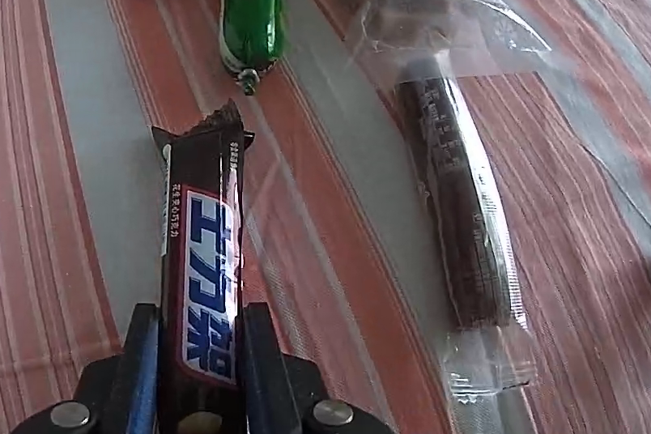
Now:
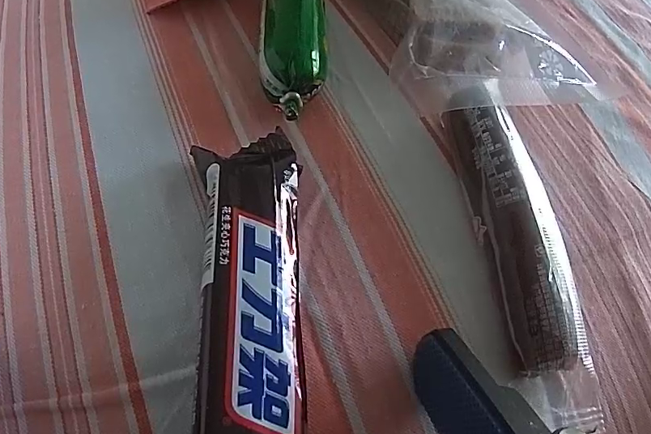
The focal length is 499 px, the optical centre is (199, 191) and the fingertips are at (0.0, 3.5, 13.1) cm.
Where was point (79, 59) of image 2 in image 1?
[52, 38]
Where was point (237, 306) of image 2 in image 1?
[186, 273]
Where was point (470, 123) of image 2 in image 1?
[419, 94]
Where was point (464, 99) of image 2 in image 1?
[414, 72]
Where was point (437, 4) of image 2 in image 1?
out of view
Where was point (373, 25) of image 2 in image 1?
out of view
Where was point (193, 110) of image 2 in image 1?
[159, 87]
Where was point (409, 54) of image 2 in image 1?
[361, 28]
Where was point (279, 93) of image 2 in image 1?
[237, 70]
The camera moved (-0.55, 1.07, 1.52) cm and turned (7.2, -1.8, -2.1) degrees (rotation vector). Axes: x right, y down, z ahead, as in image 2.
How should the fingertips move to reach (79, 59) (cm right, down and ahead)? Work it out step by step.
Match in image 1: (52, 38)
Lens distortion: too large to triangulate
Depth by eye ≈ 17.3 cm
Right of the camera ≈ -4.4 cm
Down from the camera ≈ -4.8 cm
From the fingertips = (right, down, depth) − fingertips = (-4.4, -4.8, 17.3) − (0.0, 3.5, 13.1) = (-4.4, -8.3, 4.2) cm
Is that point where the fingertips would close? no
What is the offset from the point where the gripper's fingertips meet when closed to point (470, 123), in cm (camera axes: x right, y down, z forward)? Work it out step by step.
Match in image 1: (419, 94)
Lens distortion: significant, but it mostly cancels in the depth
Without the rotation = (419, 94) rotated by (-7.2, 1.8, 2.1) degrees = (437, 165)
Parallax in y = 165 − 123 = 42 px
Pixels from centre = 165 − 191 = -26 px
Depth = (focal length × move down − pixels from centre × move ahead) ÷ parallax = (499 × 1.07 − (-26) × 1.52) ÷ 42 = (533.93 − (-39.52)) ÷ 42 = 573.45 ÷ 42 = 13.7 cm
Right of the camera ≈ 8.4 cm
Down from the camera ≈ -2.1 cm
From the fingertips = (right, down, depth) − fingertips = (8.4, -2.1, 13.7) − (0.0, 3.5, 13.1) = (8.4, -5.6, 0.6) cm
Is that point where the fingertips would close? no
